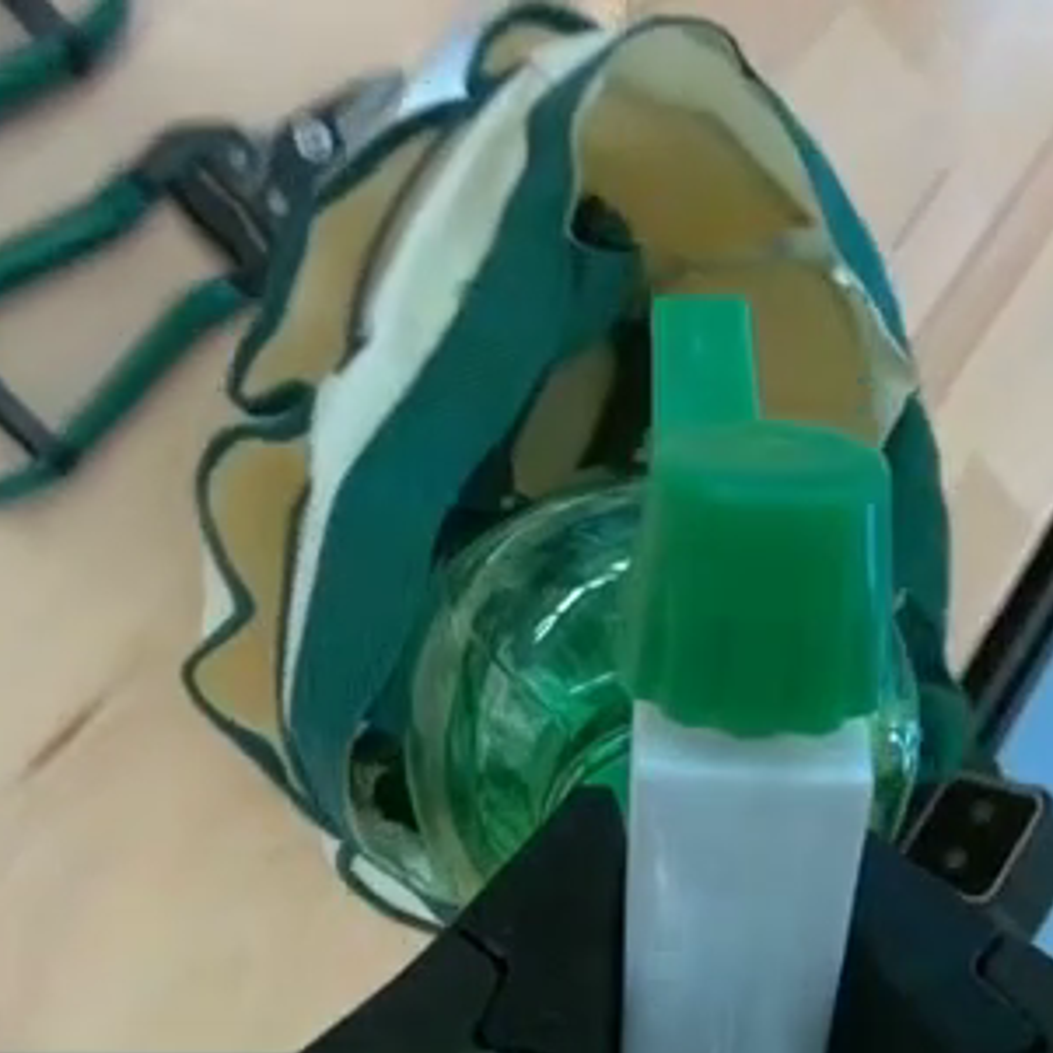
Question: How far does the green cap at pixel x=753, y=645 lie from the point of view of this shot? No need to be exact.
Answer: 7 cm, roughly.

